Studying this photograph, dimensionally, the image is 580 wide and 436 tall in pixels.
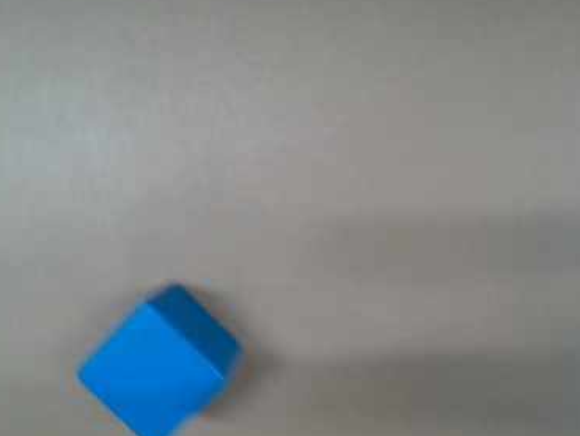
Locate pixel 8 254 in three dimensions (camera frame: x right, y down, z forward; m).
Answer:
(-0.146, 0.019, 0.314)

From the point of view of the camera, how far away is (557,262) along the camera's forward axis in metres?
0.30

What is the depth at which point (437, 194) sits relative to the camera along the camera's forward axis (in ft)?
0.98

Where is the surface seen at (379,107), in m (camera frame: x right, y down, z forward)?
(0.043, -0.053, 0.299)

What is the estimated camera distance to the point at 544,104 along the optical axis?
294 mm

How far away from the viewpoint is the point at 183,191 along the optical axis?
1.006 ft

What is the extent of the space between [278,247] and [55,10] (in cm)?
16.0

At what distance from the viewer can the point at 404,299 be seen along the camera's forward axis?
0.997 ft

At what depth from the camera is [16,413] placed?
1.047 feet

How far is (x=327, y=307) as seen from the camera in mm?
306

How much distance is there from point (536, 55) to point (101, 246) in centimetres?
23.3

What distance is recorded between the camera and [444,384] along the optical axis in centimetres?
30.5

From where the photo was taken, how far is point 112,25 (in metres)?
0.30

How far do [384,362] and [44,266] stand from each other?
182mm

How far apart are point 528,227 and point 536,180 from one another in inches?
0.91

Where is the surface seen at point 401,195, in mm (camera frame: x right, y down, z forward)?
(55, -10, 301)

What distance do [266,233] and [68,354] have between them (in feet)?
0.40

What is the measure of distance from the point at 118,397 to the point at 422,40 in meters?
0.22
